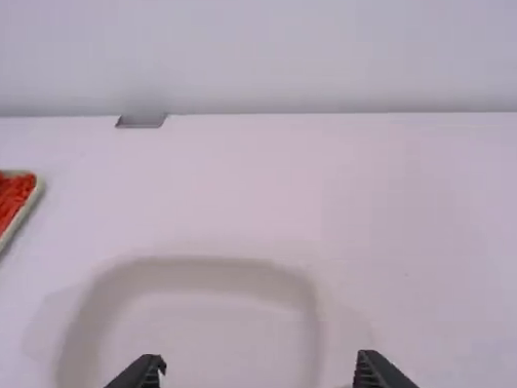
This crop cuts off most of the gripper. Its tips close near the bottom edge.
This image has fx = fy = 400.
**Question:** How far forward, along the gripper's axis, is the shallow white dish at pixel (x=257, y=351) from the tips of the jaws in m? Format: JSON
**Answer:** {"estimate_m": 0.163}

